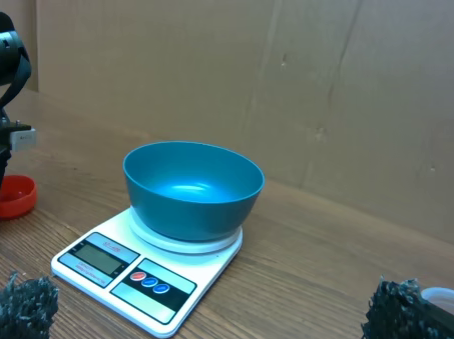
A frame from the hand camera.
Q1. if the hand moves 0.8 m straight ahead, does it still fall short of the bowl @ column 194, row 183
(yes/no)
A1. No

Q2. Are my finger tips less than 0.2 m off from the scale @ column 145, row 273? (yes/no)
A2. No

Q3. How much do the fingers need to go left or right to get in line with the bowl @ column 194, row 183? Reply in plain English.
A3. The arm's lateral step to align the jaws with the bowl @ column 194, row 183 is 0.032 m to the left.

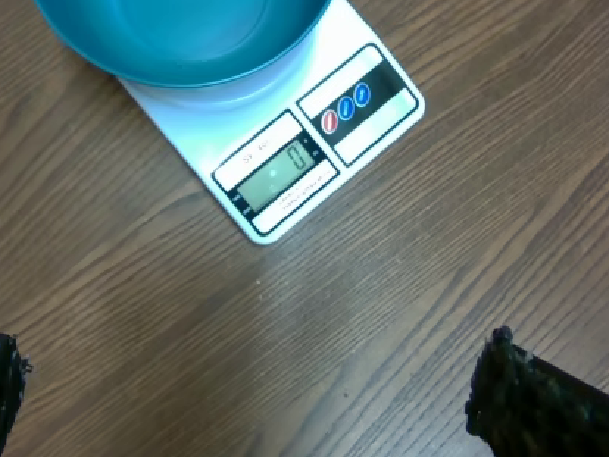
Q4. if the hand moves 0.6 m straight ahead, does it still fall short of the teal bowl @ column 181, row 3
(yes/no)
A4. No

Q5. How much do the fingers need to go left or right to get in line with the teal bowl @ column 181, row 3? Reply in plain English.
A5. The arm's lateral step to align the jaws with the teal bowl @ column 181, row 3 is 0.047 m to the left.

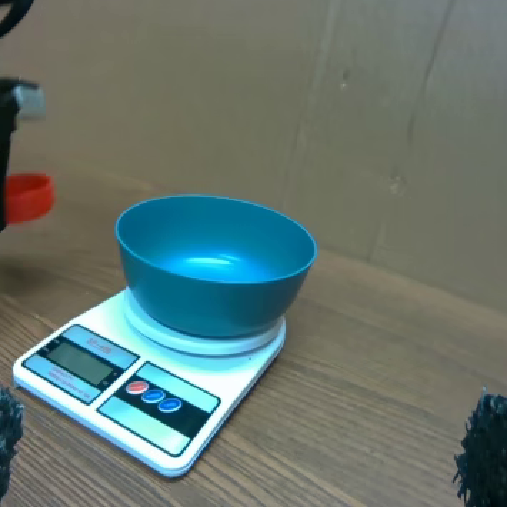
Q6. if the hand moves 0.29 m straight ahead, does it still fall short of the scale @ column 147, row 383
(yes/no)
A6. No

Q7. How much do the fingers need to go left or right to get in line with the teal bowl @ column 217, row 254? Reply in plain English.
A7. The arm's lateral step to align the jaws with the teal bowl @ column 217, row 254 is 0.033 m to the left.

